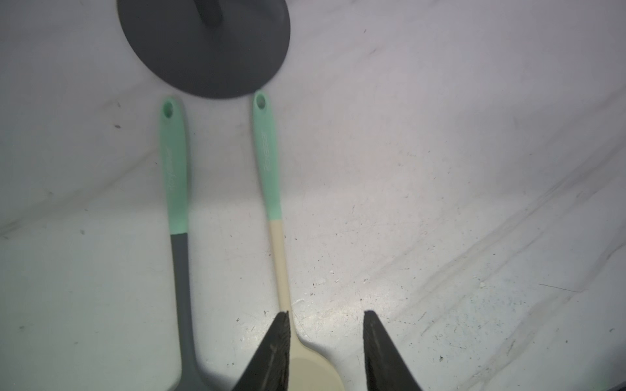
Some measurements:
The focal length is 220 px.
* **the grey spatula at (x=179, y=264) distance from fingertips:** 5.8 inches
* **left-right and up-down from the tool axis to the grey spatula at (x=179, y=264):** Left by 4.7 inches, then down by 1.6 inches
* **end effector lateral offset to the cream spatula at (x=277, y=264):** Left by 1.7 inches
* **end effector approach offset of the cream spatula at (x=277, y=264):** 3.7 inches
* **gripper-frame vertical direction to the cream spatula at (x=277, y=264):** Down
